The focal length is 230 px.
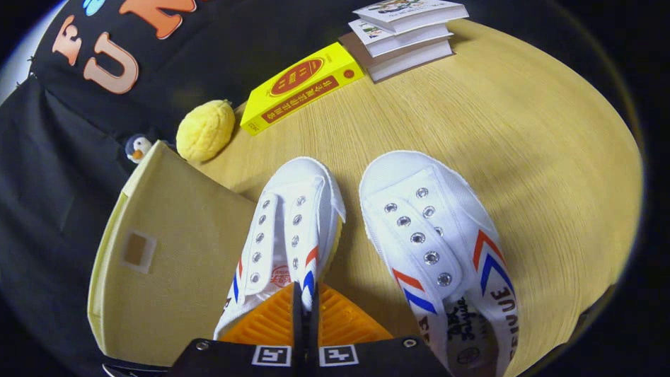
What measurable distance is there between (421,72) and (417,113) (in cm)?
11.8

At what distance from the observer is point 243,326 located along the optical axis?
8.2cm

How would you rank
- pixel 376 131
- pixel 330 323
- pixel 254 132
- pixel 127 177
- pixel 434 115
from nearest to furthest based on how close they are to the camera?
pixel 330 323, pixel 434 115, pixel 376 131, pixel 254 132, pixel 127 177

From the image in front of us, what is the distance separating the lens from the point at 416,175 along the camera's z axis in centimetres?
17.4

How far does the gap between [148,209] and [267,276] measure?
13.5 centimetres

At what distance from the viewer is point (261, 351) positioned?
59 millimetres

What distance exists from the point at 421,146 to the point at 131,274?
309mm

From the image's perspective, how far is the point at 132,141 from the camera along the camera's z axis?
498 millimetres

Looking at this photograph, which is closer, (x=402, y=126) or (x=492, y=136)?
(x=492, y=136)

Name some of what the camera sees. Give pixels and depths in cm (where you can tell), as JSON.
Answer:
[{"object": "wooden desk", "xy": [524, 138]}, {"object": "yellow book", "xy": [301, 88], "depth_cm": 37.7}, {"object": "pale yellow storage box", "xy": [163, 259], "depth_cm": 15.7}, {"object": "yellow plush ball", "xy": [206, 129], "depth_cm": 43.7}]

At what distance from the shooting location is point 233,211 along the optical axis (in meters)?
0.26

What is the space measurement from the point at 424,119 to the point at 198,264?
1.016 ft

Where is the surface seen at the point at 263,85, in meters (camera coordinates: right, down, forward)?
(-0.170, -0.297, 0.506)

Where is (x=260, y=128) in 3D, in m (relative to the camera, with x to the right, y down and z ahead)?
(-0.150, -0.141, 0.440)

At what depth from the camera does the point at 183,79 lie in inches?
23.58

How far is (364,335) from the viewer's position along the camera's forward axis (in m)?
0.08

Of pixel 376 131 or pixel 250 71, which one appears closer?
pixel 376 131

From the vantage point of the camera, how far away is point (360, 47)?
37.2 centimetres
